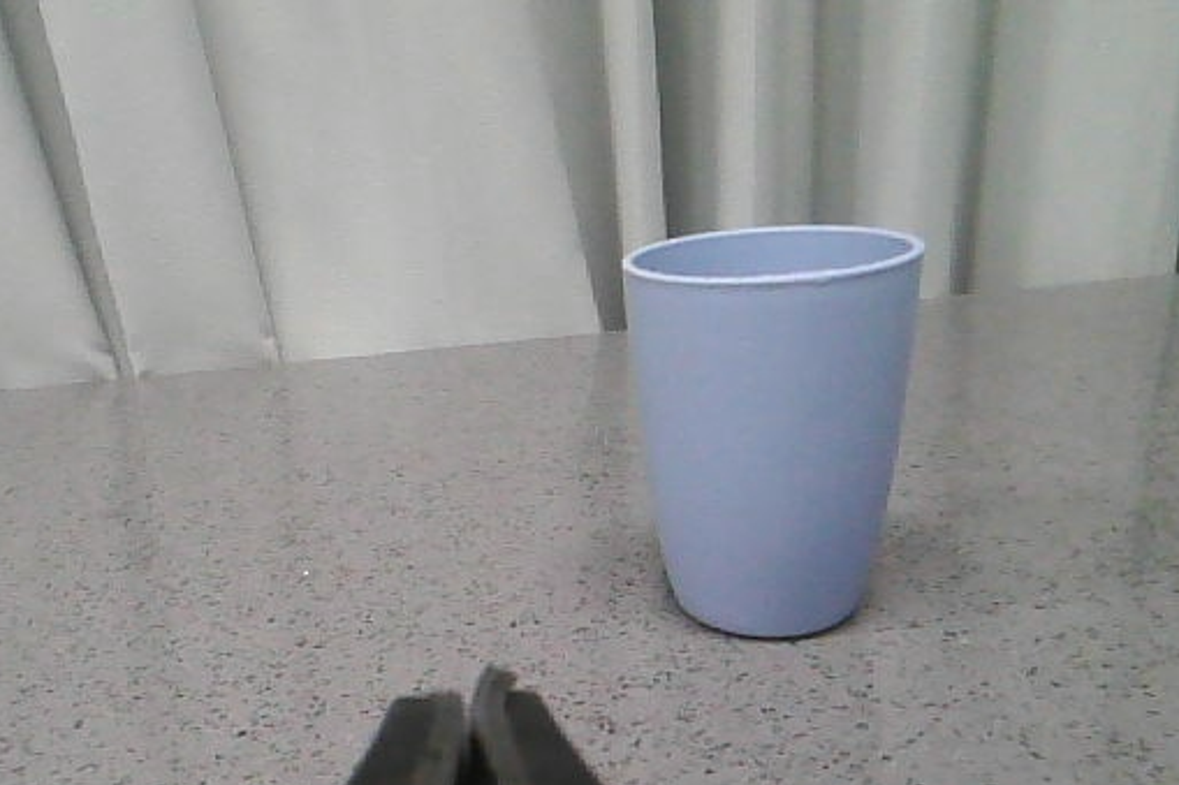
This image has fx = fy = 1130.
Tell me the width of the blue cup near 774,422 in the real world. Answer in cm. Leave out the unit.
6.6
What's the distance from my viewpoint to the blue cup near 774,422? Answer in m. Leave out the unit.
0.287
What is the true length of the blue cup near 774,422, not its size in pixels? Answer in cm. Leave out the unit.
12.1
